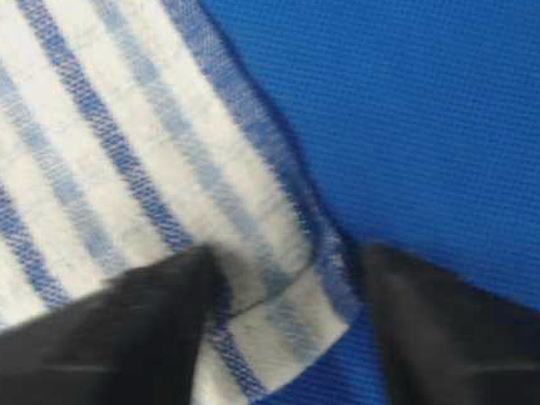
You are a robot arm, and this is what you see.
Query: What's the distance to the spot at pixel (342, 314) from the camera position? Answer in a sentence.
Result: The camera depth at the spot at pixel (342, 314) is 17.3 cm.
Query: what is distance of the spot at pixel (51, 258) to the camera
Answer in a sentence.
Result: From the lens, the spot at pixel (51, 258) is about 17.3 cm away.
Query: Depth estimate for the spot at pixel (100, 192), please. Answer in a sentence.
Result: The camera is separated from the spot at pixel (100, 192) by 17.4 cm.
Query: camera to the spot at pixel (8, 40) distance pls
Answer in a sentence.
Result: In this image, the depth of the spot at pixel (8, 40) is roughly 18.0 cm.
